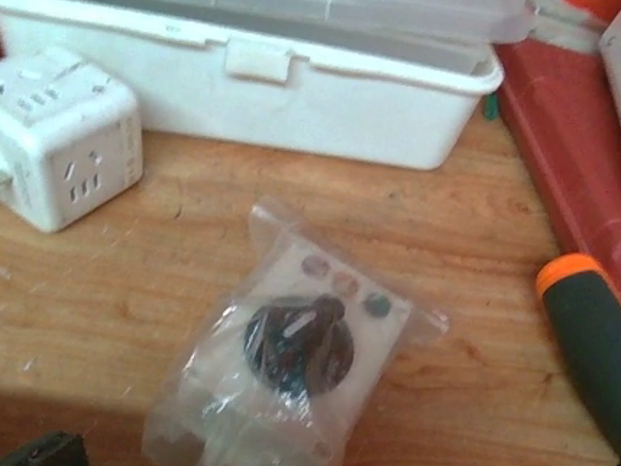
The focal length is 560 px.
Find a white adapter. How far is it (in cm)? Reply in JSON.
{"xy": [45, 126], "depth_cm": 22.2}
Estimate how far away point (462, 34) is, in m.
0.281
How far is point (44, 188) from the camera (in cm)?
23.2
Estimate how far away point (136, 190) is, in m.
0.287
